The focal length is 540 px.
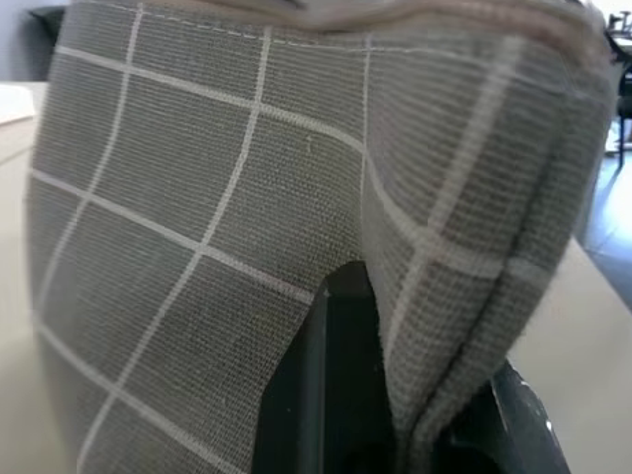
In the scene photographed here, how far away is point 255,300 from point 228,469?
0.029m

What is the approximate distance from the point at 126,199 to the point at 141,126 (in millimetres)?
17

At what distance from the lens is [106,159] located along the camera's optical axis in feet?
0.421

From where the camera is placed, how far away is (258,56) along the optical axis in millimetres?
107

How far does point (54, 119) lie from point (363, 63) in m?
0.091

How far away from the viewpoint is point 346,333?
6.5 cm

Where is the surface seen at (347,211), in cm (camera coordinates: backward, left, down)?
(-9.2, -0.5, -0.4)

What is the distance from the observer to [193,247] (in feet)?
0.357

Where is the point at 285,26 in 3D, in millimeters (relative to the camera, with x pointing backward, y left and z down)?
(-103, 6, -40)

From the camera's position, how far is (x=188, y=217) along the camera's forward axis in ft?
0.366

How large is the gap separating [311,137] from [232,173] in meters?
0.019

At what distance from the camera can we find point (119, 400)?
0.349 feet

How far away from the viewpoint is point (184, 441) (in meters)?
0.095

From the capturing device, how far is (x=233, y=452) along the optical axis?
8.9cm

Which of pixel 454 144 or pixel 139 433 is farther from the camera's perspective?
pixel 139 433

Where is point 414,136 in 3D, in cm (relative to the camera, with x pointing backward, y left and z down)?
(-6.0, -1.1, -1.1)

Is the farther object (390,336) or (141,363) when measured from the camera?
(141,363)

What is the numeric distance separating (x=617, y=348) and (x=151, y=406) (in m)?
0.195

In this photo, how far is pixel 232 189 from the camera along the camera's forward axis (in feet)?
0.350

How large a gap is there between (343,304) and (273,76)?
55mm
